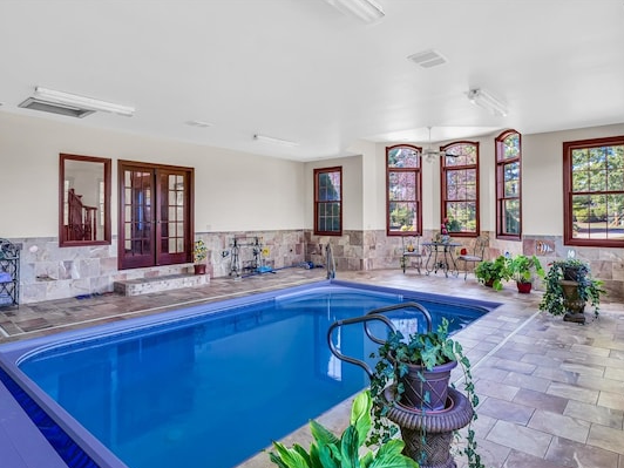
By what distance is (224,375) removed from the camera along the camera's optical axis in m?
4.26

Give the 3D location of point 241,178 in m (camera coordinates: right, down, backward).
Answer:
(-1.71, -1.33, -9.70)

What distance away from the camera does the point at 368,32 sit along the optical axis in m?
3.55

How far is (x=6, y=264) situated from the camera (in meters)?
6.36

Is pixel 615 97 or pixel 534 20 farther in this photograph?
pixel 615 97

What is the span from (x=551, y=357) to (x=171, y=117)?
6193mm

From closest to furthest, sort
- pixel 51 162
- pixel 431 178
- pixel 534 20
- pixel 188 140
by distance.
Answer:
1. pixel 534 20
2. pixel 51 162
3. pixel 188 140
4. pixel 431 178

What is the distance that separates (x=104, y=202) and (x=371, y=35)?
604 cm

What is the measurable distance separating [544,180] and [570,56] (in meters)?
3.75

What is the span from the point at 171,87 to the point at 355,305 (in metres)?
4.55

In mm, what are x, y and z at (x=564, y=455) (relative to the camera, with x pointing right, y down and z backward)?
(1483, 1300, -2249)

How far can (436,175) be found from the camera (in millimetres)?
9901

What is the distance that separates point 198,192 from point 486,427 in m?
7.58

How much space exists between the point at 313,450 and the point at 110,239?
24.2 ft

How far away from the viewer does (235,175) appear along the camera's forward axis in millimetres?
9574

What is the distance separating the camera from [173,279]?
7.89 metres

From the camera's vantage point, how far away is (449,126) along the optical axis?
742cm

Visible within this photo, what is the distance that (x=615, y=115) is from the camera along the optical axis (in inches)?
240

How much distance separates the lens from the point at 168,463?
9.01ft

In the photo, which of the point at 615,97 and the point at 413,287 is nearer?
the point at 615,97

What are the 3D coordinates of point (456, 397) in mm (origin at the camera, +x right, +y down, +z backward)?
(686, 771, -1838)

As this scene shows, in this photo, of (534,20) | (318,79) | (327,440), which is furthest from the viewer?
(318,79)

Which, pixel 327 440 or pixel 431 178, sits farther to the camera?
pixel 431 178
